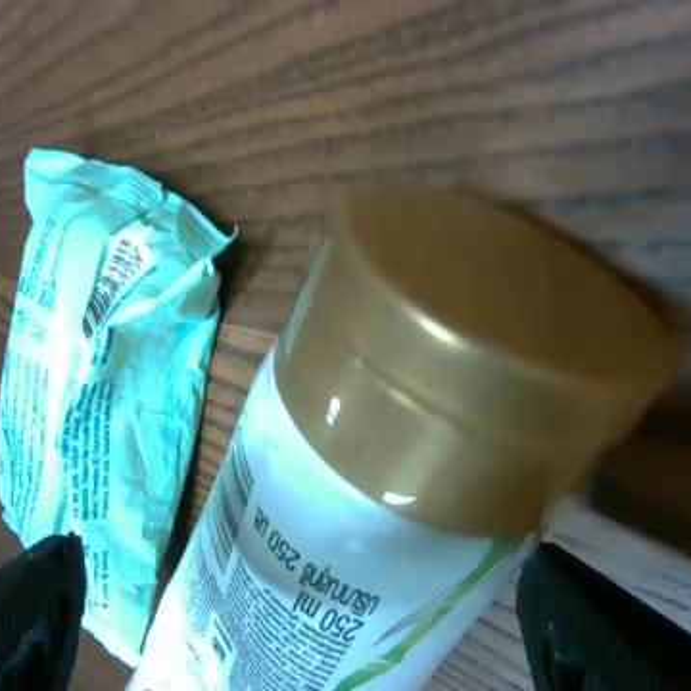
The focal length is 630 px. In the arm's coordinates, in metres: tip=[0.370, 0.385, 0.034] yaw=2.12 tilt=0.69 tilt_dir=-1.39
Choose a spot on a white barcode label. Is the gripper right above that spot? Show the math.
White barcode label: at (127, 260)
Spot straight below the gripper: (310, 564)
Offset right in the image ≈ -0.064 m
Offset up in the image ≈ 0.044 m
Image right, in the arm's axes = (cos(yaw), sin(yaw)) = (cos(2.12), sin(2.12)) = (-0.522, 0.853)
Image up, in the arm's axes = (-sin(yaw), cos(yaw)) = (-0.853, -0.522)
Move = offset right · image right + offset up · image up = -0.064 · (-0.522, 0.853) + 0.044 · (-0.853, -0.522) = (-0.004, -0.078) m
Goal = tip + move = (0.370, 0.385) + (-0.004, -0.078) = (0.366, 0.307) m
Length of the move = √((-0.004)² + (-0.078)²) = 0.078 m
Lined up (within 0.02 m)? 0.078 ≥ 0.02, so no
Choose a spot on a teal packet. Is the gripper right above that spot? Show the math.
Teal packet: at (114, 319)
Spot straight below the gripper: (310, 564)
Offset right in the image ≈ -0.066 m
Offset up in the image ≈ 0.030 m
Image right, in the arm's axes = (cos(yaw), sin(yaw)) = (cos(2.12), sin(2.12)) = (-0.522, 0.853)
Image up, in the arm's axes = (-sin(yaw), cos(yaw)) = (-0.853, -0.522)
Move = offset right · image right + offset up · image up = -0.066 · (-0.522, 0.853) + 0.030 · (-0.853, -0.522) = (0.009, -0.072) m
Goal = tip + move = (0.370, 0.385) + (0.009, -0.072) = (0.379, 0.313) m
Length of the move = √(0.009² + (-0.072)²) = 0.073 m
Lined up (within 0.02 m)? 0.073 ≥ 0.02, so no
